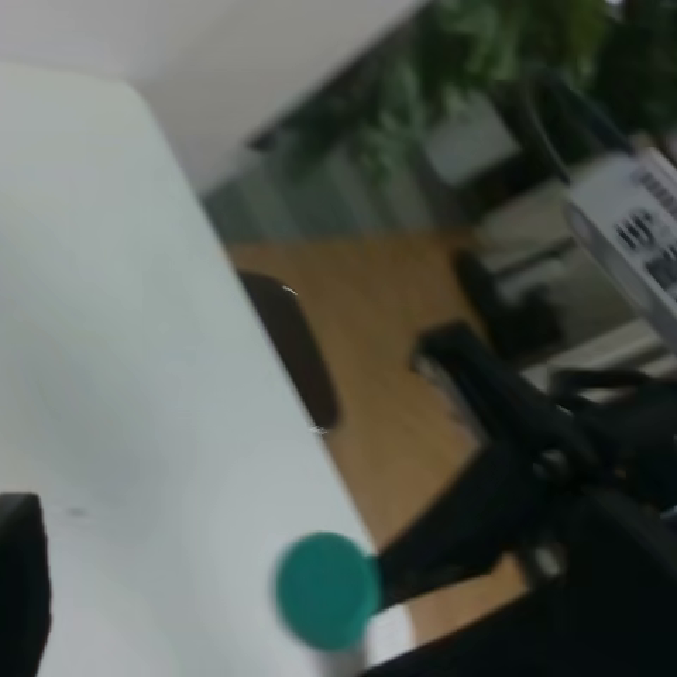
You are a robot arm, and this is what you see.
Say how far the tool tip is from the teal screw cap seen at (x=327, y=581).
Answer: About 74 mm.
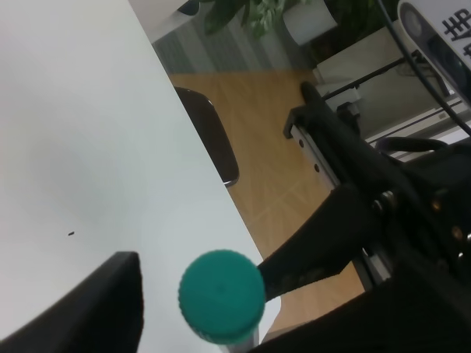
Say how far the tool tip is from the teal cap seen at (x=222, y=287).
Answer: About 13 mm.
